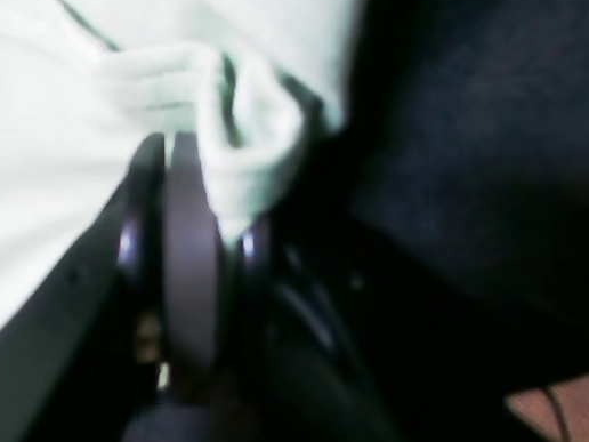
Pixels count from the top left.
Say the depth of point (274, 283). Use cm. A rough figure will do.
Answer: 9 centimeters from the camera.
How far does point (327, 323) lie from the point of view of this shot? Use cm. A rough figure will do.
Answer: Somewhere near 8 centimeters.
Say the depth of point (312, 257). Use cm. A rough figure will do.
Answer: Looks like 9 centimeters.
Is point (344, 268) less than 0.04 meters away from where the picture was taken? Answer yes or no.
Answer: no
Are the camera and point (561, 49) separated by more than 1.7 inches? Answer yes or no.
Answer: yes
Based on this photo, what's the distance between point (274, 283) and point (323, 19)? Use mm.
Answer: Roughly 45 millimeters in a straight line.
